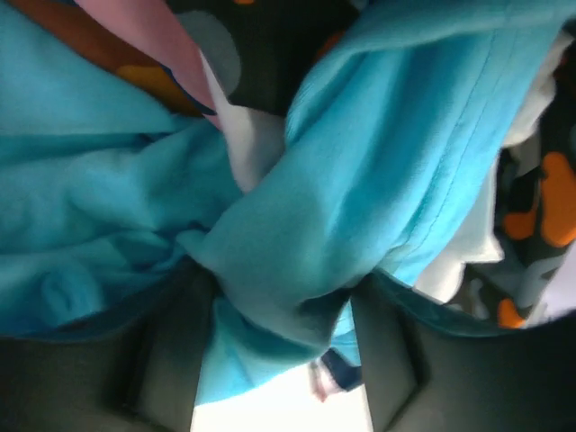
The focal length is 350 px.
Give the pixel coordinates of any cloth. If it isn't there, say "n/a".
x=306, y=225

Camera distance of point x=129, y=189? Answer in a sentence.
The camera is separated from point x=129, y=189 by 11.0 cm.

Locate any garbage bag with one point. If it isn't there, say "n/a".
n/a

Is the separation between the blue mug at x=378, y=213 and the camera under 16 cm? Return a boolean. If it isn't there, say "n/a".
n/a

